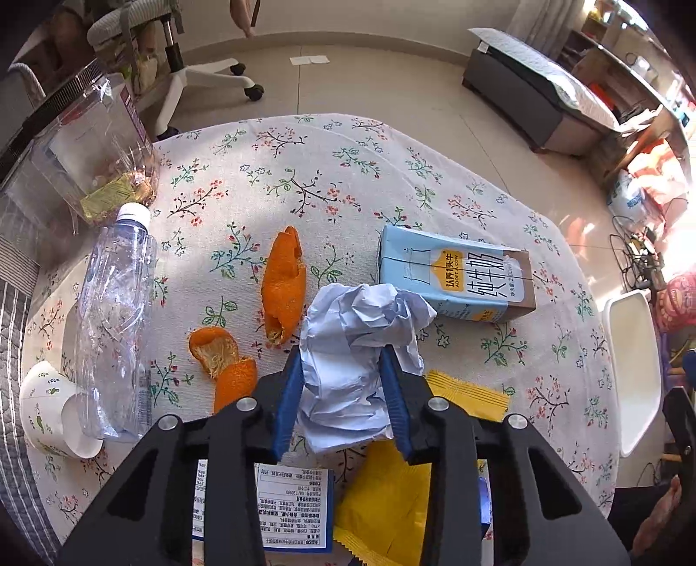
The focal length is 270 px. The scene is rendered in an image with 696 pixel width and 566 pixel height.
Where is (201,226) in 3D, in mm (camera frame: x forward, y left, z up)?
(197, 118, 51)

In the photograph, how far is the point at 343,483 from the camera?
13.8 cm

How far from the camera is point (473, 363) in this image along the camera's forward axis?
171 millimetres

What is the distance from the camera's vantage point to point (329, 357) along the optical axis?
0.367ft

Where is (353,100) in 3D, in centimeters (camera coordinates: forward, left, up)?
(73.4, -3.6, 62.5)

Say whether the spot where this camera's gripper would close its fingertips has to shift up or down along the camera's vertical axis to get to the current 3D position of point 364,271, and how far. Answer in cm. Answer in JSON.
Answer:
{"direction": "up", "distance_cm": 4.7}

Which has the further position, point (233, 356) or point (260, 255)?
point (260, 255)

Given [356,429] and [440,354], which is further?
[440,354]

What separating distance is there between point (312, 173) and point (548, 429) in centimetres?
30.5

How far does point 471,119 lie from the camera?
2.560 ft

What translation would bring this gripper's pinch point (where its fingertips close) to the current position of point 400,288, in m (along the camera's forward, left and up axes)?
(0.025, -0.034, 0.035)

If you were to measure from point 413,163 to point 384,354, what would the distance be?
0.771 feet

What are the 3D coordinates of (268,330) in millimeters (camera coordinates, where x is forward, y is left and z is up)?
(160, 46, -26)

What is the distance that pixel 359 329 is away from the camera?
0.111m

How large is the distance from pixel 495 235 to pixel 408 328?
17.6 cm

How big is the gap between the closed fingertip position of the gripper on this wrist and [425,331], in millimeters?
75

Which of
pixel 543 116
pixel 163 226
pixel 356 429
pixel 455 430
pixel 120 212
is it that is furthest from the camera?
pixel 543 116

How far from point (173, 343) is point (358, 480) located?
6.03 inches

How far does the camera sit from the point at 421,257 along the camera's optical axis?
164mm

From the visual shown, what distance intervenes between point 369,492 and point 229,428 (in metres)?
0.104

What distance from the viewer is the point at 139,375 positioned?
13.2cm

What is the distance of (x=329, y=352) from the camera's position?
0.369 ft

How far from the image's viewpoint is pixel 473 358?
0.172 m

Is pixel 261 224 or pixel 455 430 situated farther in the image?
pixel 261 224

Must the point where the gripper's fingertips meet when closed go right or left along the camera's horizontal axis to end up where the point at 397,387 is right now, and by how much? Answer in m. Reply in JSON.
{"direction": "right", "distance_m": 0.019}

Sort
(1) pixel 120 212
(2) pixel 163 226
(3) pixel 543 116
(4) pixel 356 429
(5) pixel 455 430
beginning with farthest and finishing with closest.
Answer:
(3) pixel 543 116, (2) pixel 163 226, (1) pixel 120 212, (4) pixel 356 429, (5) pixel 455 430

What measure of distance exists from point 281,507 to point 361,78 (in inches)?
46.74
